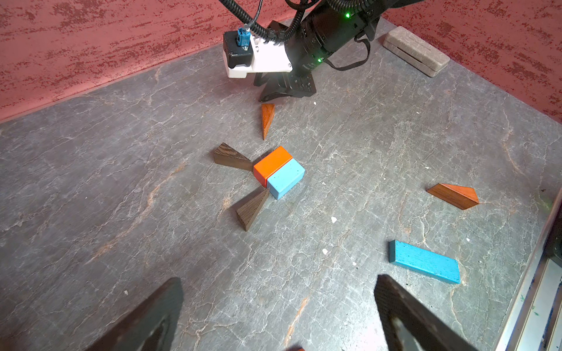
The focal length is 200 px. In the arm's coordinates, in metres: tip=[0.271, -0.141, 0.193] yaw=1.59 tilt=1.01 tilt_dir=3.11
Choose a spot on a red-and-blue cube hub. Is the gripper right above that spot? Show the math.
Red-and-blue cube hub: pixel (278, 172)
Going straight down, the gripper lands at: (268, 294)
Gap right in the image ≈ 0.011 m
Gap up in the image ≈ 0.154 m
Image right, in the arm's axes = (cos(yaw), sin(yaw)) = (cos(1.59), sin(1.59)) = (-0.019, 1.000)
Image up, in the arm's axes = (-sin(yaw), cos(yaw)) = (-1.000, -0.019)
Move = gap right × image right + gap up × image up = 0.011 × (-0.019, 1.000) + 0.154 × (-1.000, -0.019) = (-0.154, 0.008) m
Goal = tip + move = (0.271, -0.141) + (-0.154, 0.008) = (0.117, -0.133) m
Length of the move = √((-0.154)² + 0.008²) = 0.154 m
Lined up (within 0.02 m)? 0.154 ≥ 0.02, so no
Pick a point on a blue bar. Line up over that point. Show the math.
Blue bar: pixel (423, 262)
Going straight down, the gripper lands at: (268, 294)
Gap right in the image ≈ 0.218 m
Gap up in the image ≈ 0.036 m
Image right, in the arm's axes = (cos(yaw), sin(yaw)) = (cos(1.59), sin(1.59)) = (-0.019, 1.000)
Image up, in the arm's axes = (-sin(yaw), cos(yaw)) = (-1.000, -0.019)
Move = gap right × image right + gap up × image up = 0.218 × (-0.019, 1.000) + 0.036 × (-1.000, -0.019) = (-0.040, 0.217) m
Goal = tip + move = (0.271, -0.141) + (-0.040, 0.217) = (0.231, 0.076) m
Length of the move = √((-0.040)² + 0.217²) = 0.221 m
Already lined up (within 0.02 m)? 0.221 ≥ 0.02, so no
